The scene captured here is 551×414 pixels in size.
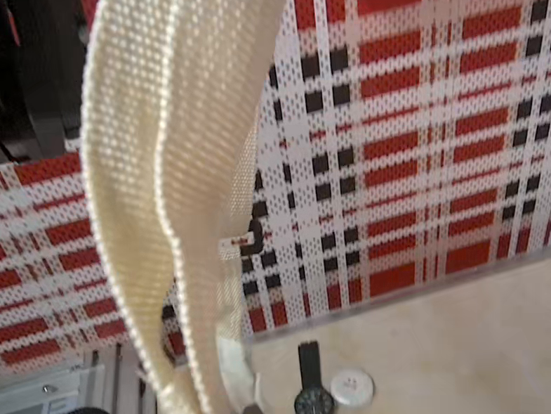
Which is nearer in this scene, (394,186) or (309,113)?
(309,113)

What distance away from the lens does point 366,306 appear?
64.9 centimetres

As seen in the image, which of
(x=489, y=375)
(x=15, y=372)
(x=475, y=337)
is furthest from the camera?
(x=15, y=372)

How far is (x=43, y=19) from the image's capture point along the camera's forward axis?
0.487 ft

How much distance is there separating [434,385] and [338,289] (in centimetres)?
19.5

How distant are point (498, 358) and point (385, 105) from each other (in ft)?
0.931

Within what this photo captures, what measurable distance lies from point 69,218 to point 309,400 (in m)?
0.310

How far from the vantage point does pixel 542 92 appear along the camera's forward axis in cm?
57.7

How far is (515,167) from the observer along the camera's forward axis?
0.616m

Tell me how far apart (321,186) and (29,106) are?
43.6 centimetres

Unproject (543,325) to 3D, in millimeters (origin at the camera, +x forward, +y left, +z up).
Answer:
(517, -303, -127)

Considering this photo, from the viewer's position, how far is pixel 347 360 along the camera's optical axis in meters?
0.520

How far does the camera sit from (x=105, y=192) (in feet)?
0.274

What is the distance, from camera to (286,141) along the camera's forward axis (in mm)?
530

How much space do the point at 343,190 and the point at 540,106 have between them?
0.841ft

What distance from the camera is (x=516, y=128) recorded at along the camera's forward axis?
0.591 m

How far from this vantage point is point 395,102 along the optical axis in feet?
1.772

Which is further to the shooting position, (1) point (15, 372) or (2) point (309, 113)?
(1) point (15, 372)

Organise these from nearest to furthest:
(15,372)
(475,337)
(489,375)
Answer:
(489,375)
(475,337)
(15,372)

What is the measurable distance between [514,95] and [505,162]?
8.1 centimetres

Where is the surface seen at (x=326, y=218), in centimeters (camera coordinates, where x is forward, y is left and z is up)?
(58.5, -6.4, -1.7)

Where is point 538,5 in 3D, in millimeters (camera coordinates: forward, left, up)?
(530, -281, 195)
